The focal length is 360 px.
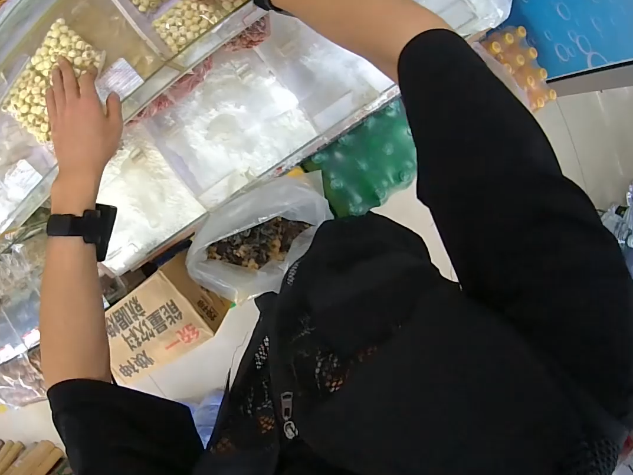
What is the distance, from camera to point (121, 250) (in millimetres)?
749

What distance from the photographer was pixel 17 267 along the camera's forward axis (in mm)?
640

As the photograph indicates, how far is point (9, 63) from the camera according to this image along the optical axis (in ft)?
1.200

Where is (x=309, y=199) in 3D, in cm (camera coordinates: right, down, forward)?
(-1.3, -7.6, 73.2)

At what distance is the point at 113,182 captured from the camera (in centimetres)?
70.1

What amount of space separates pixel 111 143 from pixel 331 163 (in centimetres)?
59.7

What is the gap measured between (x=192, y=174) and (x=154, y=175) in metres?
0.088

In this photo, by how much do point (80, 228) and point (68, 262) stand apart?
0.122 ft

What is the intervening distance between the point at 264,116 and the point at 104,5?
0.391 metres

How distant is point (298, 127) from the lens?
741 millimetres

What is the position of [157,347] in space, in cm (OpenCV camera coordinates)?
(-35.0, 25.8, 74.4)

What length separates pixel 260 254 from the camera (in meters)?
0.808

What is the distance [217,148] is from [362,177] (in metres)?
0.360

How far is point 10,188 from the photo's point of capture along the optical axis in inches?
17.12

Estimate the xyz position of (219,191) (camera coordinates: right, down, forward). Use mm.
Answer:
(-200, -96, 731)

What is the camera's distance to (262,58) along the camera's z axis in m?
0.661

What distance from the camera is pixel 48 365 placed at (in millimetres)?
271

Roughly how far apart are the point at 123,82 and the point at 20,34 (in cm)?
20.8
